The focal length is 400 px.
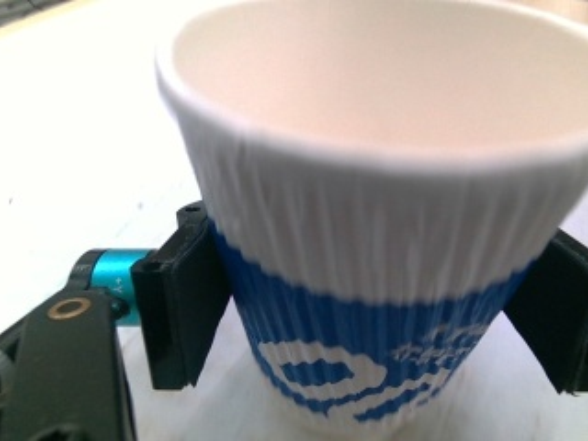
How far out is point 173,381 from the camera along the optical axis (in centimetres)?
7.9

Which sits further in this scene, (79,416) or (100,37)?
(100,37)

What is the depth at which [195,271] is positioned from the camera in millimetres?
79

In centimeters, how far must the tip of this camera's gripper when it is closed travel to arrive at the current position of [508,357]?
6.2

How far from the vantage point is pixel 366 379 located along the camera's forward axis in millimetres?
70

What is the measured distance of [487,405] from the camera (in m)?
0.112

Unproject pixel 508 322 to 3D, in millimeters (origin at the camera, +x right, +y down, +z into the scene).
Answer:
(72, 34, 129)

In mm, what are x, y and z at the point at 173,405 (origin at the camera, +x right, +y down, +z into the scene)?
(-35, 54, 118)

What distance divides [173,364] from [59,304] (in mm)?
23

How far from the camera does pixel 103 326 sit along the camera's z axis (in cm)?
6.2

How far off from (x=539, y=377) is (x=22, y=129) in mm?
252

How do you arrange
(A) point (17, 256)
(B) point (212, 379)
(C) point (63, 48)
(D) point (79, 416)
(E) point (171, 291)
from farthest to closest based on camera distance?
1. (C) point (63, 48)
2. (A) point (17, 256)
3. (B) point (212, 379)
4. (E) point (171, 291)
5. (D) point (79, 416)

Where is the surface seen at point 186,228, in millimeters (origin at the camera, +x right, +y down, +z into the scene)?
(-23, 2, 87)

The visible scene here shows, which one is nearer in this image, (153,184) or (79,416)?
(79,416)

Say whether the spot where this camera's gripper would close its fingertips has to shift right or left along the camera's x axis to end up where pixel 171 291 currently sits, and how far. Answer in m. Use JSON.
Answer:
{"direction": "left", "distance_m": 0.040}

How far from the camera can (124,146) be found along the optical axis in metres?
0.199

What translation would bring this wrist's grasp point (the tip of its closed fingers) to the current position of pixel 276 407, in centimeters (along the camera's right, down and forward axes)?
(-2.4, 4.8, 0.4)

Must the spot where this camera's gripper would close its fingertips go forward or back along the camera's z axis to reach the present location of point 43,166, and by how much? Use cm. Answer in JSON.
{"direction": "forward", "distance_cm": 8.0}

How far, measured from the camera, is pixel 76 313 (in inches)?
2.59

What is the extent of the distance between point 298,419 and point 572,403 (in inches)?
3.19

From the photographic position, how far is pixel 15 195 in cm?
17.9

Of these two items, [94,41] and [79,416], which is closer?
[79,416]

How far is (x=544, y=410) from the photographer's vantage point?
110 millimetres

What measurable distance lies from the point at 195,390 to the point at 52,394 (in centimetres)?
7.6

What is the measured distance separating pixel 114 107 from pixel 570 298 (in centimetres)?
22.5

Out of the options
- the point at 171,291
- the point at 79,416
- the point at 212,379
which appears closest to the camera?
the point at 79,416
